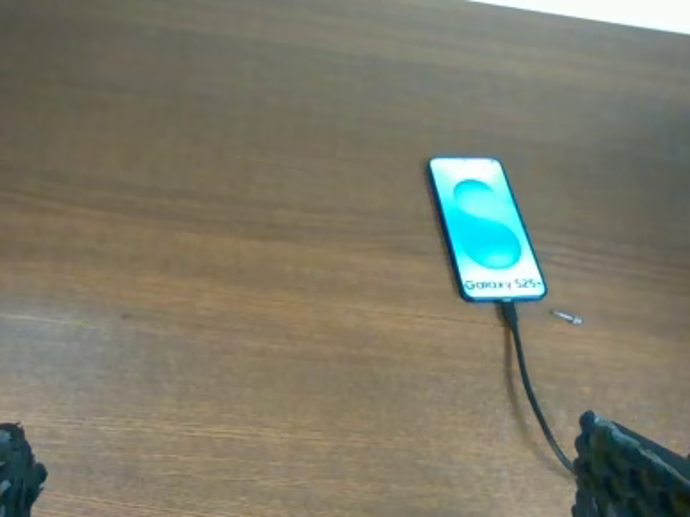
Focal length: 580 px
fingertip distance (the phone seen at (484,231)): 45 cm
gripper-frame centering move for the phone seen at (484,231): right: 15 cm, down: 14 cm
